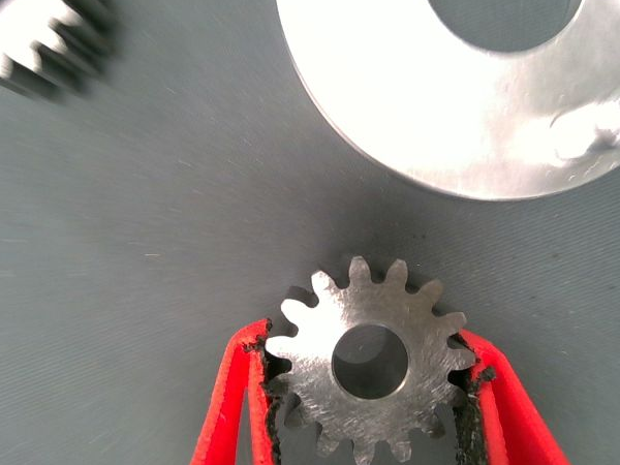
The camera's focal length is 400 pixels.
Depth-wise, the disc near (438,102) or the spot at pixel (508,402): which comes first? It's the spot at pixel (508,402).
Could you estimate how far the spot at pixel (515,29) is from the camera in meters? Depth: 0.123 metres.
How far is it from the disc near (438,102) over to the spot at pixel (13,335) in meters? It comes to 0.146 metres.
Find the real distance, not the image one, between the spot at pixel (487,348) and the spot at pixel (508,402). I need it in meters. roughly 0.012 metres
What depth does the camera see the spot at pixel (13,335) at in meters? It's roughly 0.123 metres from the lens.
